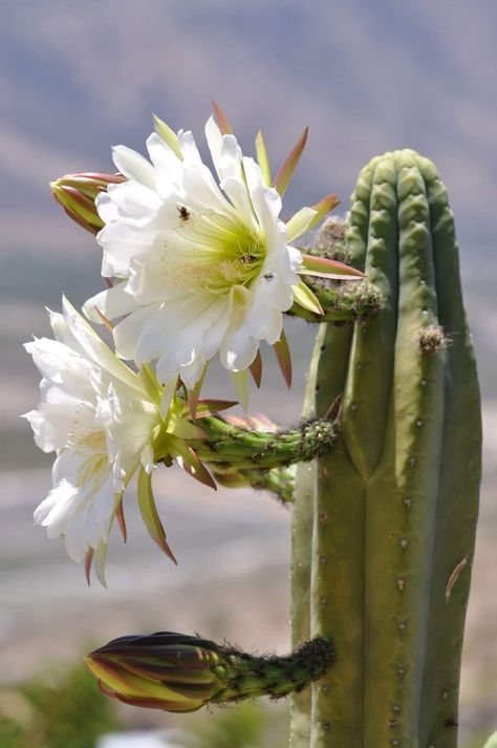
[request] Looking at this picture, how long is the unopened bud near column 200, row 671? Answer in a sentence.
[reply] Measured along its longest side, the unopened bud near column 200, row 671 is about 166 millimetres.
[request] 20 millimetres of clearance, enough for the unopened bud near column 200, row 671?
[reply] Nope.
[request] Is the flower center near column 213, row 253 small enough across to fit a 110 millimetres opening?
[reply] Yep.
